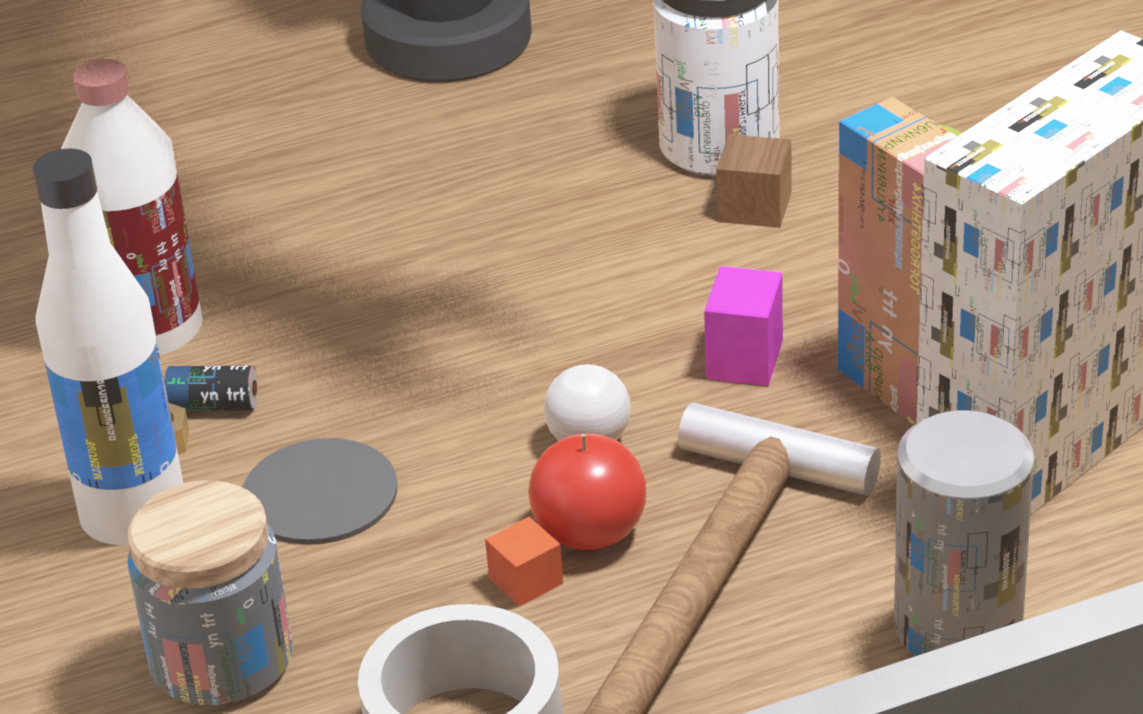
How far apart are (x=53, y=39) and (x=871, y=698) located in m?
1.116

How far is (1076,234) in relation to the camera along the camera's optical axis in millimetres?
1370

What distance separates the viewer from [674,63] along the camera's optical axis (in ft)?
5.558

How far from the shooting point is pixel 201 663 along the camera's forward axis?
53.42 inches

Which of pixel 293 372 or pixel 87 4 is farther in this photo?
pixel 87 4

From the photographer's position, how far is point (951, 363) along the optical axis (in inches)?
55.69

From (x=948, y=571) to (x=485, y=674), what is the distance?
0.240m

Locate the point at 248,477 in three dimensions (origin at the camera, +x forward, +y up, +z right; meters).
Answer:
(1.520, -0.068, -0.182)

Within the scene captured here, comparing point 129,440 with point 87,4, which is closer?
point 129,440

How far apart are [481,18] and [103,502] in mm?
526

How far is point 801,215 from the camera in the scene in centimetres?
170.0

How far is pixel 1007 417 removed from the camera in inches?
55.18

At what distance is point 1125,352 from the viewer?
146.3 centimetres

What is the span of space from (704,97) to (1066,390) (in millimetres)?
367

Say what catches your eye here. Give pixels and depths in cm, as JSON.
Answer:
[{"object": "box", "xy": [1042, 266], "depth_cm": 135.9}, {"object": "ball", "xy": [587, 403], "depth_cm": 149.5}]

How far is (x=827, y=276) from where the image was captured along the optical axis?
164.7cm

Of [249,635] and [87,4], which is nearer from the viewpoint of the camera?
[249,635]

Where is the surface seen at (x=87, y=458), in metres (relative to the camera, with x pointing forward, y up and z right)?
(1.451, -0.054, -0.260)
